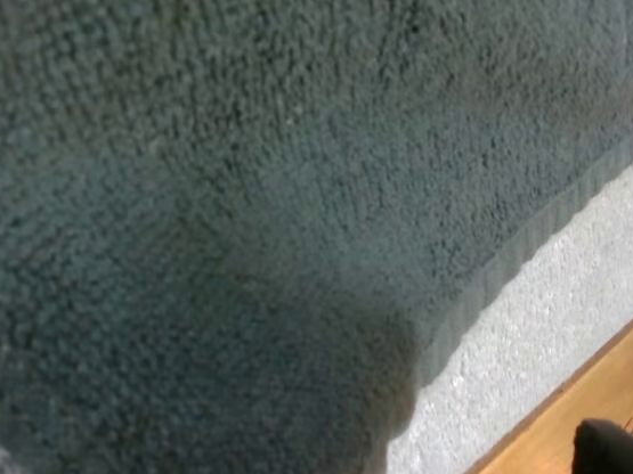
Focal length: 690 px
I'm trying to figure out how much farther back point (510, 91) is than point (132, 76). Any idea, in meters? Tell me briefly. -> Around 0.064 m, I think.
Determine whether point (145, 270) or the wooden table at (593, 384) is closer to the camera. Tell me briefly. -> Point (145, 270), I think.
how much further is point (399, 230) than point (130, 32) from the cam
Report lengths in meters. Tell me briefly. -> By about 0.056 m.
